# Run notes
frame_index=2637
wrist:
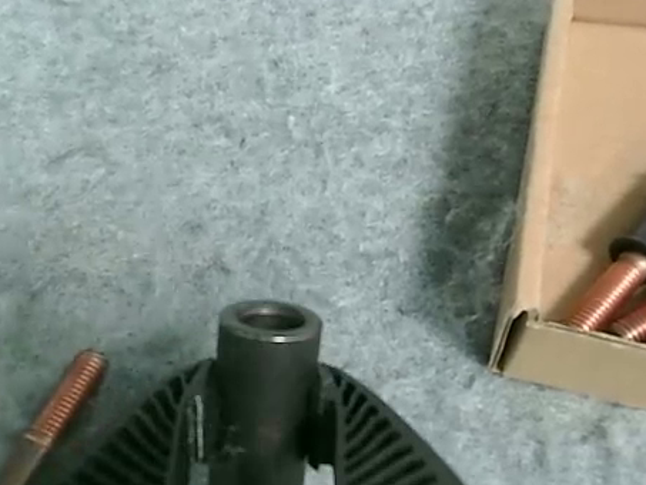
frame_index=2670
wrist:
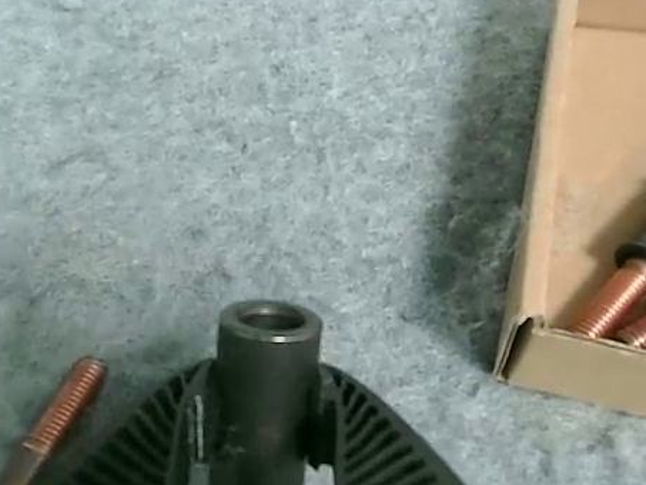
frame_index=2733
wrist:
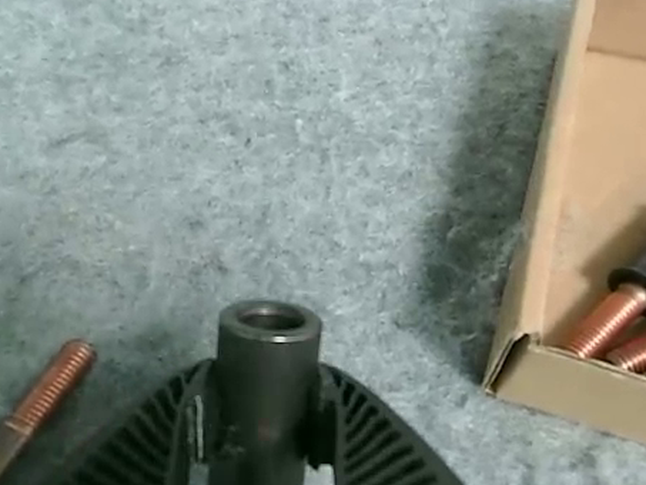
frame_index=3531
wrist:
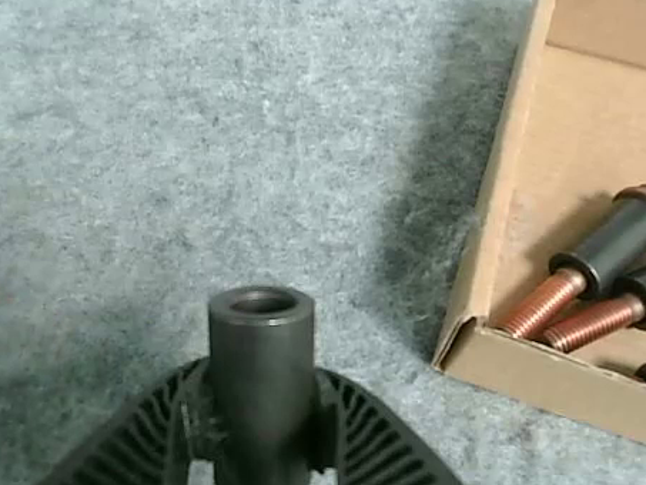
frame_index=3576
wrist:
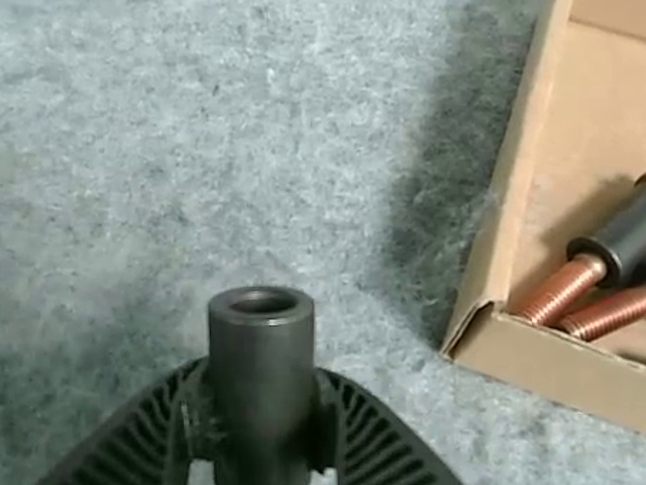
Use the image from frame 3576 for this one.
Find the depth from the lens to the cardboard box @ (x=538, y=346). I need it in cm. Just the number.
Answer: 14.8
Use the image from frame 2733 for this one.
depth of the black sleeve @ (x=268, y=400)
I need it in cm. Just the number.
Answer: 11.7
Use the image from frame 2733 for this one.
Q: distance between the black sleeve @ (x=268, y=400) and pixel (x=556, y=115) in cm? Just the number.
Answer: 11.3
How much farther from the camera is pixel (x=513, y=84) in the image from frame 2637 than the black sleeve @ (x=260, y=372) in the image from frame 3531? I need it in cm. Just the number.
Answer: 12.3
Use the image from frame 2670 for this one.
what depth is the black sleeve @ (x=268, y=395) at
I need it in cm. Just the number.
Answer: 11.8
